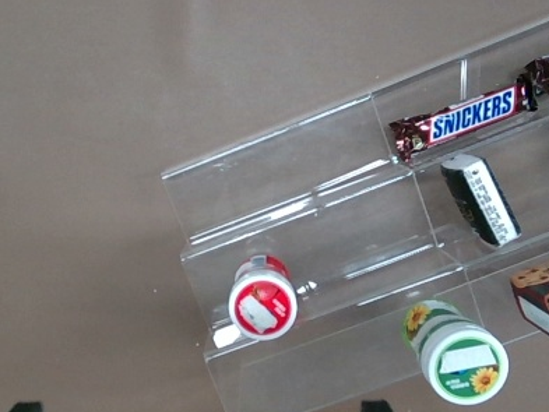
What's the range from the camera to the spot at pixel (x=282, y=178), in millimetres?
573 mm from the camera.
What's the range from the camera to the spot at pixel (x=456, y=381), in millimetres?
352 mm from the camera.
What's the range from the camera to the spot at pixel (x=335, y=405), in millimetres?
606 mm from the camera.
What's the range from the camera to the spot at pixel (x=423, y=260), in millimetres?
581 mm from the camera.
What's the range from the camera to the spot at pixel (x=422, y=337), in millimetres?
381 mm from the camera.
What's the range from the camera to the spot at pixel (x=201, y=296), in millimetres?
587 mm from the camera.
